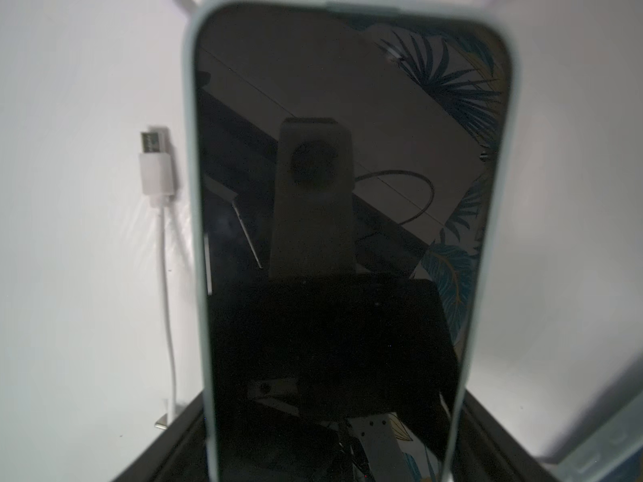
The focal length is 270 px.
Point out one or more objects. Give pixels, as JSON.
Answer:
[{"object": "phone", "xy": [328, 188]}, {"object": "white charging cable", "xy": [156, 166]}]

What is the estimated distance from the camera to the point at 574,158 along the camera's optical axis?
0.09 metres

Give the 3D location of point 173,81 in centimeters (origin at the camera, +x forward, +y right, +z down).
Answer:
(9.5, -5.1, -5.1)

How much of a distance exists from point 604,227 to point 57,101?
19.9 centimetres

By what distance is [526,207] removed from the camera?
9.1 centimetres

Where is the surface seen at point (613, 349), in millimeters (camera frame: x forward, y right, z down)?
(99, 113, 39)

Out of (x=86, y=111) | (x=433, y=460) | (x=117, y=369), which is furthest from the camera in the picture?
(x=117, y=369)

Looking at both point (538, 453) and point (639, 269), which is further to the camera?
point (538, 453)

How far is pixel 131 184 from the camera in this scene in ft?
0.35

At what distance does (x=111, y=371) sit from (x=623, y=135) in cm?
21.8

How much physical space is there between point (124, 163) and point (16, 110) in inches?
1.70

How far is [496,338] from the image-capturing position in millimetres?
104

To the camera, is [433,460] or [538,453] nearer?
[433,460]

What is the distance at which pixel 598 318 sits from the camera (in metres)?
0.10

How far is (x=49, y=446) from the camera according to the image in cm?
15.0

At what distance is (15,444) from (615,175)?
0.968ft

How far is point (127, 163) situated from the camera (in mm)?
104

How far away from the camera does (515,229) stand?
93mm
